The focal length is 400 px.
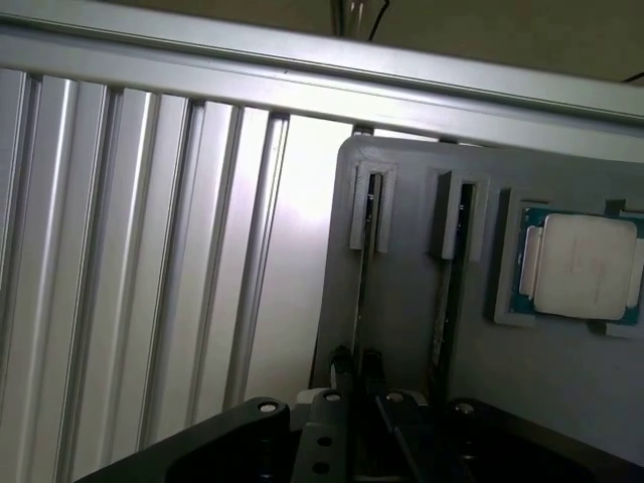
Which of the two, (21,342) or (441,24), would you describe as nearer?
(21,342)

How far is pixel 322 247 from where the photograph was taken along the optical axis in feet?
0.604

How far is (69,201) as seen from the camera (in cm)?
18.8

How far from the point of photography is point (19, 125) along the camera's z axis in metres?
0.187

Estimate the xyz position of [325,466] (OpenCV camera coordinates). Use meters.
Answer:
(0.001, 0.043, 0.077)

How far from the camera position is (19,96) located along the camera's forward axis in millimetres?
186

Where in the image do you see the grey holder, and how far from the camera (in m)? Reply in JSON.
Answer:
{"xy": [403, 301], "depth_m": 0.178}

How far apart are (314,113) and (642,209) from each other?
14.6cm

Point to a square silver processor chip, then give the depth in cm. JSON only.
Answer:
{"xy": [584, 267], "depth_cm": 16.0}

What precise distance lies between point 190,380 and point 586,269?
18.3 cm

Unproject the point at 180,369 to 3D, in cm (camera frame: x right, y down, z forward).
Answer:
(-6.8, 6.0, 19.1)

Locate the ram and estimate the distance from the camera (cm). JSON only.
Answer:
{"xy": [362, 273], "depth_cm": 17.8}

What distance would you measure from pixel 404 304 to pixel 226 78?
0.131 m

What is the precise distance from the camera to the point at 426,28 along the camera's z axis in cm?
101.6

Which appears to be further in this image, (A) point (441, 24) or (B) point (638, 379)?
(A) point (441, 24)

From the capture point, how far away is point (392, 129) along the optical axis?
18.2cm

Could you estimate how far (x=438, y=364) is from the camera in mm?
172

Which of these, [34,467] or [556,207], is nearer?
[556,207]

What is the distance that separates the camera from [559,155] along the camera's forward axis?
0.175 metres

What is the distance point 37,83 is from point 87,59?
28mm
